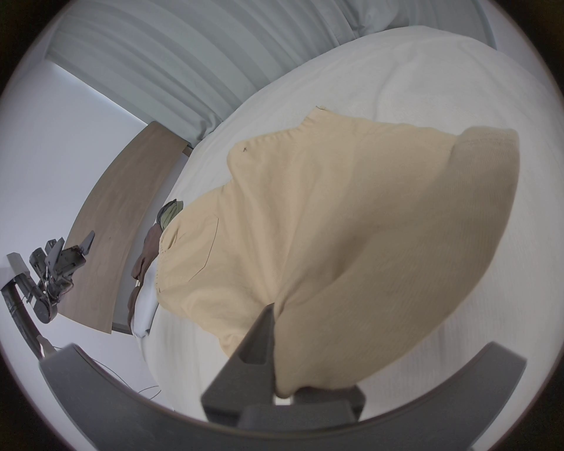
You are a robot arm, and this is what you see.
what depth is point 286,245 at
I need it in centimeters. The depth is 12.1 cm.
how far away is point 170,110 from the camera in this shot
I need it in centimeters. Close to 83.7 cm.
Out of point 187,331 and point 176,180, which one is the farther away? The more distant is point 176,180.
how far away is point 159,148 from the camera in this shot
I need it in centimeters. 90.5 cm.
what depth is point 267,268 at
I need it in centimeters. Estimated at 11.8 cm.
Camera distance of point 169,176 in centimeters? 96.0 cm.
